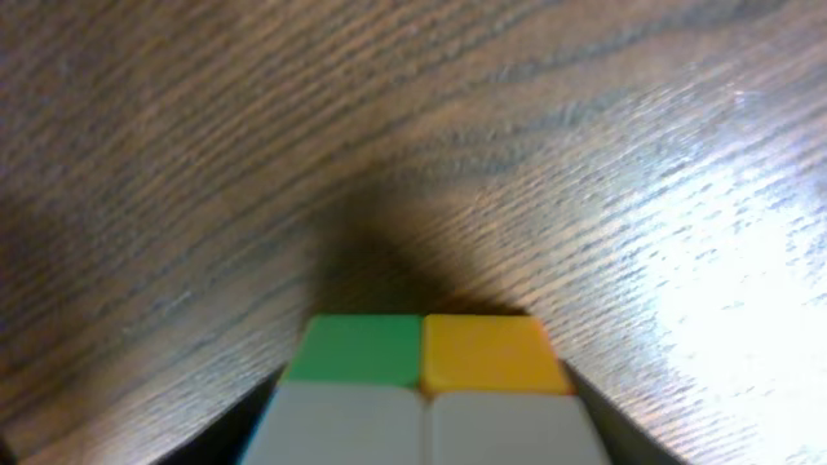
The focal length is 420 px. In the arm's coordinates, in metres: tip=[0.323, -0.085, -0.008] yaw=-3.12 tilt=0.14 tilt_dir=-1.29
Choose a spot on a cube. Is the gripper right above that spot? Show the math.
Cube: at (486, 353)
Where the gripper would land: (409, 374)
Error right in the image ≈ 0.014 m
Error up in the image ≈ 0.016 m
Image right, in the arm's axes = (cos(yaw), sin(yaw)) = (cos(-3.12), sin(-3.12)) = (-1.000, -0.022)
Image up, in the arm's axes = (-sin(yaw), cos(yaw)) = (0.022, -1.000)
Move = error right × image right + error up × image up = 0.014 × (-1.000, -0.022) + 0.016 × (0.022, -1.000) = (-0.014, -0.016) m
New position = tip + move = (0.323, -0.085) + (-0.014, -0.016) = (0.309, -0.101) m
Length of the move = √((-0.014)² + (-0.016)²) = 0.021 m
Lined up (within 0.02 m)? 0.021 ≥ 0.02, so no
